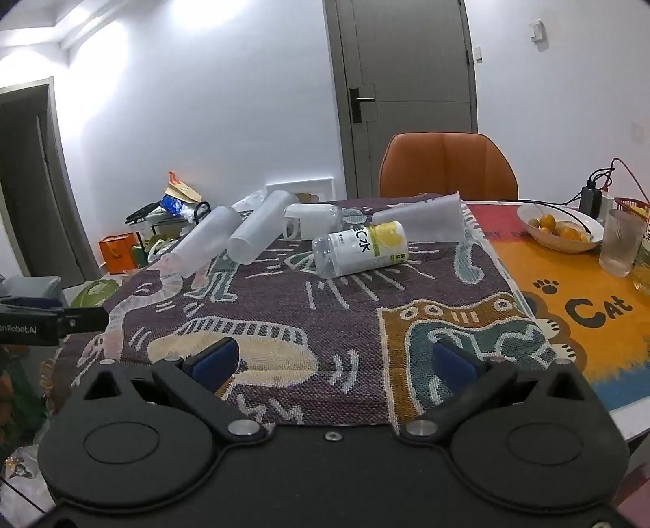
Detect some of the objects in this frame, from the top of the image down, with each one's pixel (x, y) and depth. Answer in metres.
gray door: [408, 67]; 1.496 m
brown leather chair: [471, 165]; 0.887 m
white bowl: [526, 212]; 0.529 m
frosted plastic cup: [441, 219]; 0.451 m
orange fruit: [548, 221]; 0.474 m
frosted plastic cup: [265, 224]; 0.516 m
orange fruit: [567, 233]; 0.423 m
frosted plastic cup: [208, 239]; 0.498 m
plastic bottle with label: [360, 248]; 0.400 m
orange box: [116, 250]; 2.149 m
patterned tablecloth: [356, 349]; 0.301 m

